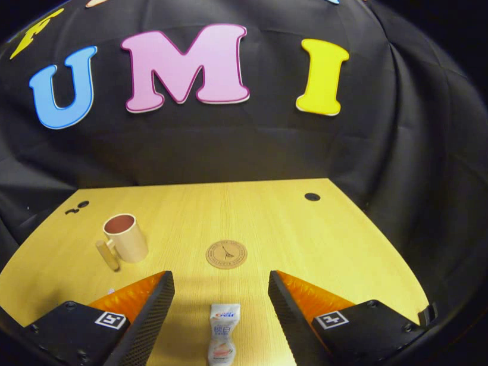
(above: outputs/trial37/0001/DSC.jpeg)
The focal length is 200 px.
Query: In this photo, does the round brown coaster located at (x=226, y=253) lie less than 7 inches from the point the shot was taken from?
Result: nope
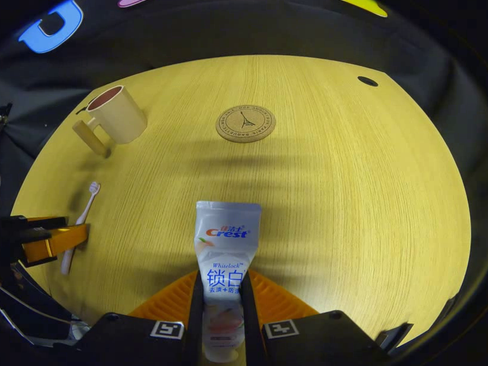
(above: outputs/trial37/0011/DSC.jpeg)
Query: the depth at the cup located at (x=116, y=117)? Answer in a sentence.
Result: That's 9.3 inches.
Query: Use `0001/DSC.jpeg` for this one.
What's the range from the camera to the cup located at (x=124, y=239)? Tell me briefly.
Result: Depth: 11.3 inches.
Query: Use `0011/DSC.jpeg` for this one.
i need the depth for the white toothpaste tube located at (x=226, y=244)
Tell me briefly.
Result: Roughly 4.9 inches.
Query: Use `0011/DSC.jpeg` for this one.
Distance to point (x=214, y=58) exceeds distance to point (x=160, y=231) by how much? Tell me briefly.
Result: 10.1 inches farther.
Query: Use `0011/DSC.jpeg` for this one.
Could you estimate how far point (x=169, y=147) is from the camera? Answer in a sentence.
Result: The camera is 10.5 inches from point (x=169, y=147).
